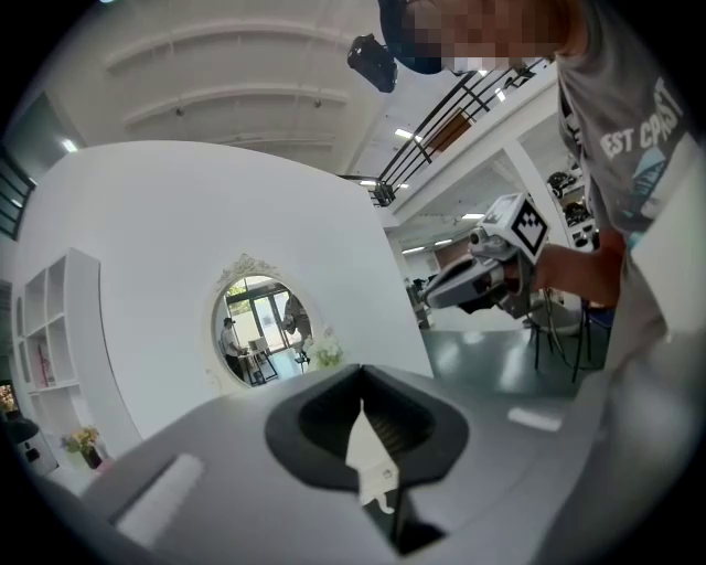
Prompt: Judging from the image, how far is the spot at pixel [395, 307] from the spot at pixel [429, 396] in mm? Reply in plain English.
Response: About 1103 mm.

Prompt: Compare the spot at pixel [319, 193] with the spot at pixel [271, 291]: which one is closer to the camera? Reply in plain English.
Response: That's the spot at pixel [271, 291].

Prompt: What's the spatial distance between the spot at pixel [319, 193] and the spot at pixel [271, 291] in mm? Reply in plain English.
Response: 749 mm

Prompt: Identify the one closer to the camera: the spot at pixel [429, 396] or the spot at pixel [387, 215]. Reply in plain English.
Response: The spot at pixel [429, 396] is nearer the lens.

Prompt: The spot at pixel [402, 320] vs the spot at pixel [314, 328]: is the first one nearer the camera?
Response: No

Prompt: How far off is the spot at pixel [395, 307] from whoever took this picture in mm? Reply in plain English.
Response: It's roughly 1127 mm from the lens.

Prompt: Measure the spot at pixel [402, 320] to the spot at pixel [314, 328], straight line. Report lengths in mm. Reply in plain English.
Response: roughly 614 mm

